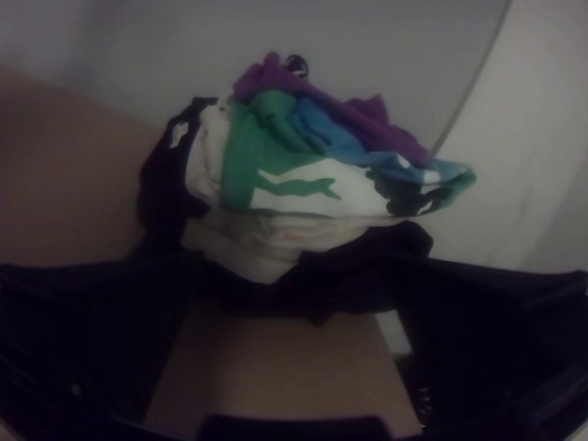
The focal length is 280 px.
3D distance between the surface at x=175, y=42 and the surface at x=461, y=98: 79 centimeters
real distance the surface at x=371, y=269 to the surface at x=170, y=369: 19 centimeters
camera-to-surface at x=371, y=269 distance: 25 centimeters
closest between the surface at x=175, y=42 and the surface at x=461, y=98: The surface at x=175, y=42
direct distance the surface at x=398, y=135–the surface at x=251, y=22: 49 centimeters
the surface at x=251, y=22 vs the surface at x=102, y=228 depth delta: 27 centimeters
the surface at x=170, y=369 distance from viewpoint: 17 centimeters
